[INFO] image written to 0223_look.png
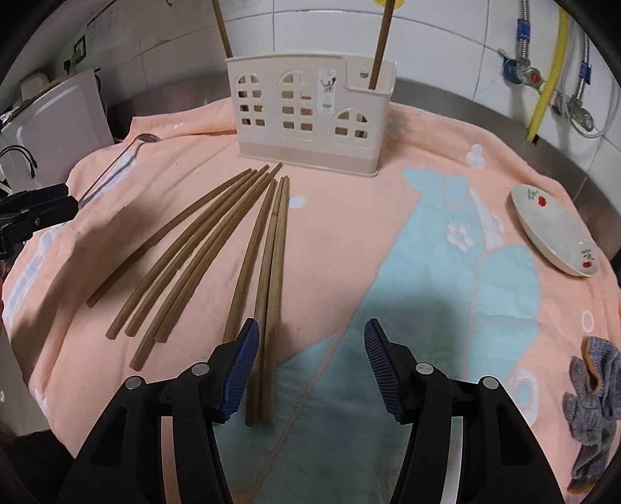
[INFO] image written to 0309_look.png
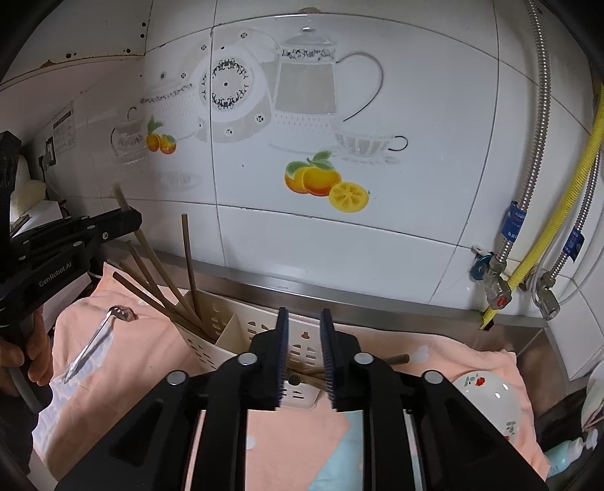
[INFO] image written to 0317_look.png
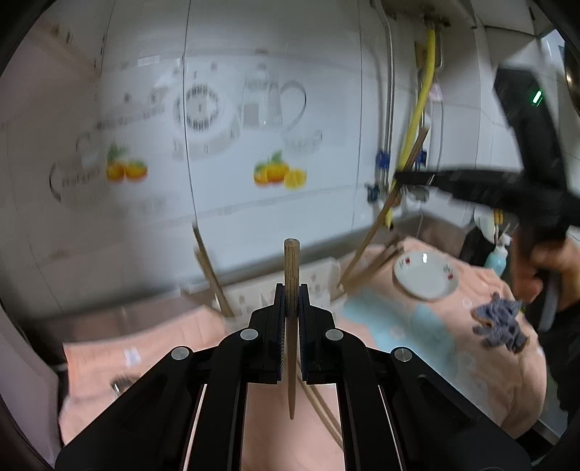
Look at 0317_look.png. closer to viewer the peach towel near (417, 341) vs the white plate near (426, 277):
peach towel
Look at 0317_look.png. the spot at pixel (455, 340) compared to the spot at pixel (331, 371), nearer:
spot at pixel (331, 371)
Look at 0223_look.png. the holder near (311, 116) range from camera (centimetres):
22.6
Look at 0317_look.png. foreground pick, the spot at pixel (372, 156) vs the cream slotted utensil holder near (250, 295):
cream slotted utensil holder near (250, 295)
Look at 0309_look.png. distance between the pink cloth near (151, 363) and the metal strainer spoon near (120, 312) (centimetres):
13.1
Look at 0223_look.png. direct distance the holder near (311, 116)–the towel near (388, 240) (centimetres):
15.8
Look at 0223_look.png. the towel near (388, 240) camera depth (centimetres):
20.3
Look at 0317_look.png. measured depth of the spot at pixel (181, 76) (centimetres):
21.8
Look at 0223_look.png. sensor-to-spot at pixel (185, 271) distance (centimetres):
17.4
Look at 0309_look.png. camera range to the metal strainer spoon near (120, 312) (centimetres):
35.2
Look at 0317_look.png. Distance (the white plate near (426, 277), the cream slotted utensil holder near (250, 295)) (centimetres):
45.5
